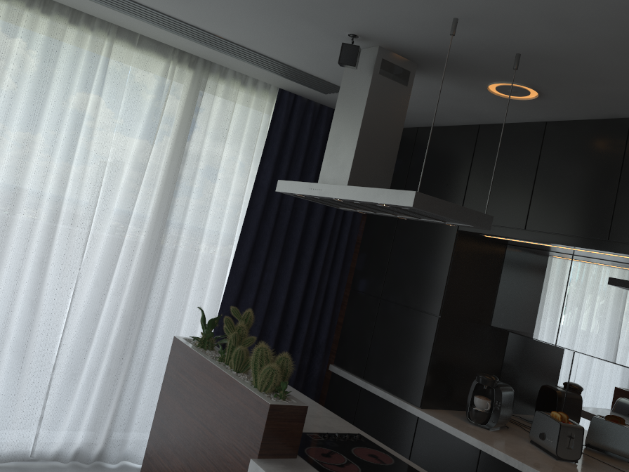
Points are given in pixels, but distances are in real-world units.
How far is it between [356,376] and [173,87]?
2288mm

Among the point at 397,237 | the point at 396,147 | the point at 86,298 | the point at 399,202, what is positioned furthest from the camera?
the point at 397,237

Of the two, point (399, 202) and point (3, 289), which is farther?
point (3, 289)

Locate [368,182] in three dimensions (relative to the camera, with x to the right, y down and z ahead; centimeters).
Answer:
(25, -25, 289)

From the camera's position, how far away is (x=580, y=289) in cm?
361

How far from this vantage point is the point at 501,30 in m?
2.34

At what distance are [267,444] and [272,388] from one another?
219 millimetres

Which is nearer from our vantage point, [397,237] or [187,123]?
[187,123]

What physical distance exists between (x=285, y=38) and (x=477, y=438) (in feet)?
7.73

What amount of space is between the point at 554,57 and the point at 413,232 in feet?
6.07

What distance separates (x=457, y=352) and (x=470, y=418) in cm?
40

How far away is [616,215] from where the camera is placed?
9.83ft

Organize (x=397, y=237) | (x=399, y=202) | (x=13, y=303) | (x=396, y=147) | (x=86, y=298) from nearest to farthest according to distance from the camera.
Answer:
(x=399, y=202) → (x=396, y=147) → (x=13, y=303) → (x=86, y=298) → (x=397, y=237)

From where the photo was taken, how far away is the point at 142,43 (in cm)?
371

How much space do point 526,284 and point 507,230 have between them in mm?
572

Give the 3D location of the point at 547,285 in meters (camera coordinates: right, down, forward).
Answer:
(1.42, 0.30, 3.80)

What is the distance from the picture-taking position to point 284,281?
171 inches

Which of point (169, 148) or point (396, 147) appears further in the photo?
point (169, 148)

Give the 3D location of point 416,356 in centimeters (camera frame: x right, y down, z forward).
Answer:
(64, 75, 393)

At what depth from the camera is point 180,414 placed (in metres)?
3.00

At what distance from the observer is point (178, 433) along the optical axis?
298 cm

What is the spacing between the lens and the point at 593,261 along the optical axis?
3570 mm

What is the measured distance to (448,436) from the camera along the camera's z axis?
142 inches
